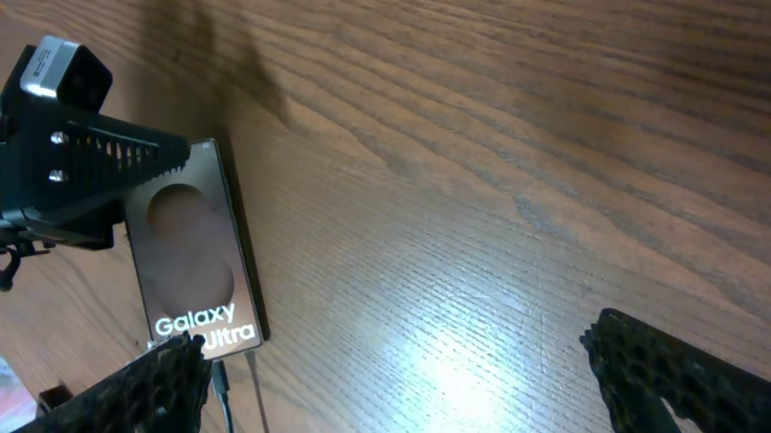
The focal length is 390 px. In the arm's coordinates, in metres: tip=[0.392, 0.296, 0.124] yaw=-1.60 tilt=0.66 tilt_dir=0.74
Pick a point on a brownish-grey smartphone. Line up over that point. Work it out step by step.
Brownish-grey smartphone: at (196, 284)
Spot straight below the gripper: (497, 286)
Offset right in the picture ≈ -0.212 m
Offset up in the picture ≈ -0.012 m
Picture right, in the arm's axes = (cos(yaw), sin(yaw)) = (cos(-1.60), sin(-1.60)) = (-0.029, -1.000)
Picture up, in the arm's axes = (-sin(yaw), cos(yaw)) = (1.000, -0.029)
Move = offset right · picture right + offset up · picture up = -0.212 · (-0.029, -1.000) + (-0.012) · (1.000, -0.029) = (-0.006, 0.212) m
Goal = tip + move = (0.392, 0.296) + (-0.006, 0.212) = (0.386, 0.508) m
Distance to move = √((-0.006)² + 0.212²) = 0.212 m
Already lined up (within 0.02 m)? 0.212 ≥ 0.02, so no
